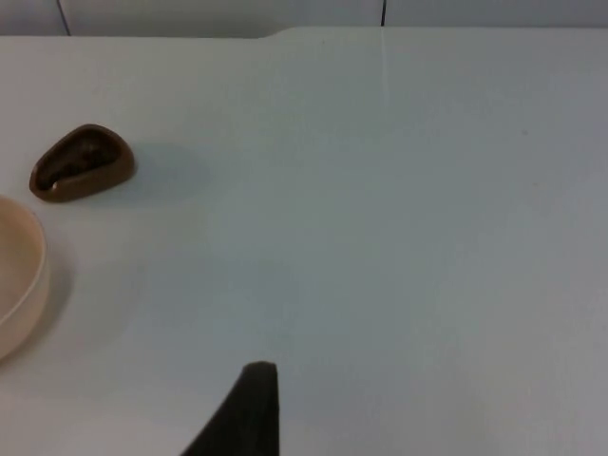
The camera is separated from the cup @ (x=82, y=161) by 52.9 centimeters.
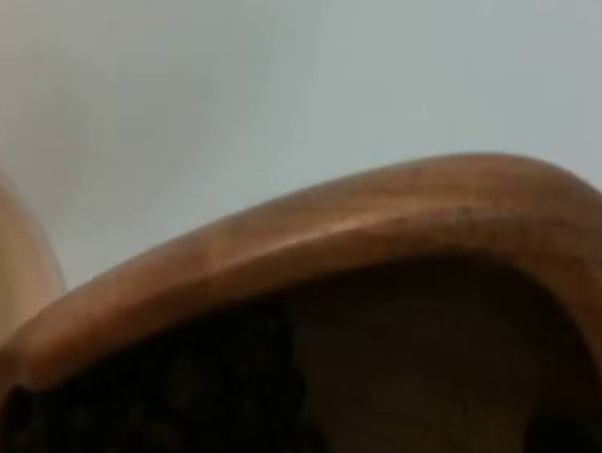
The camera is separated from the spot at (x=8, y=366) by 10.3 centimeters.
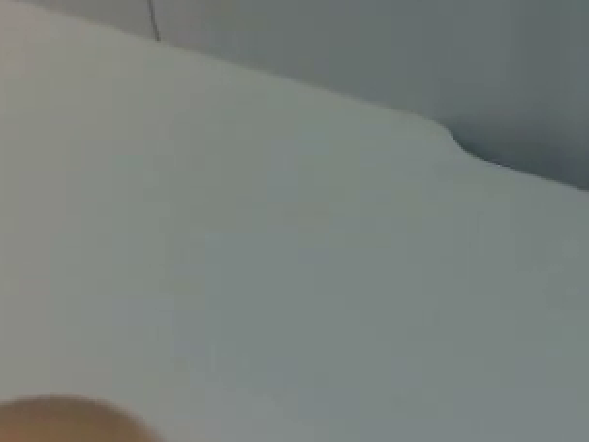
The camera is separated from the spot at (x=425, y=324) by 68.4 centimeters.
